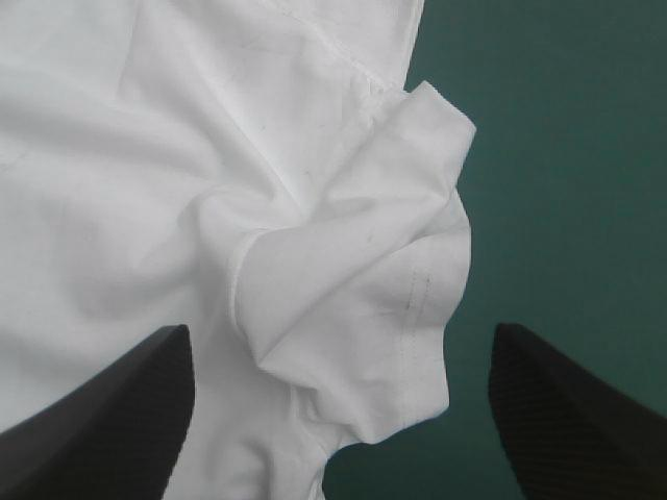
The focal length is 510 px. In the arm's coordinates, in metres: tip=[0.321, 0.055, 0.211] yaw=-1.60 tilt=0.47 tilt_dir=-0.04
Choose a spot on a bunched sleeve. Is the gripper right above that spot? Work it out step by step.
Bunched sleeve: at (365, 302)
Spot straight below the gripper: (333, 324)
Error right in the image ≈ 0.014 m
Error up in the image ≈ 0.009 m
Image right, in the arm's axes = (cos(yaw), sin(yaw)) = (cos(-1.60), sin(-1.60)) = (-0.029, -1.000)
Image up, in the arm's axes = (-sin(yaw), cos(yaw)) = (1.000, -0.029)
Move = error right * image right + error up * image up = 0.014 * (-0.029, -1.000) + 0.009 * (1.000, -0.029) = (0.009, -0.014) m
Goal = tip + move = (0.321, 0.055) + (0.009, -0.014) = (0.330, 0.041) m
Distance to move = sqrt(0.009^2 + (-0.014)^2) = 0.017 m
Lined up (within 0.02 m)? 0.017 < 0.02, so yes
